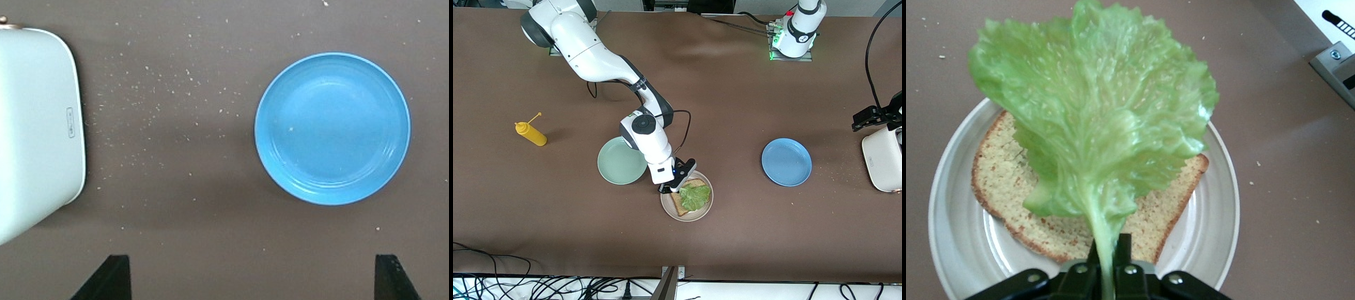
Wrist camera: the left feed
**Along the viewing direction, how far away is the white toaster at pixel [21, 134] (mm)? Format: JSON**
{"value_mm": 410}

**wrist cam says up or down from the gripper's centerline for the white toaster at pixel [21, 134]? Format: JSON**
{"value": "up"}

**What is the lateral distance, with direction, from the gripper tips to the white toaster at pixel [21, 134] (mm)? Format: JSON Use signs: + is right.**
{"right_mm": -248}

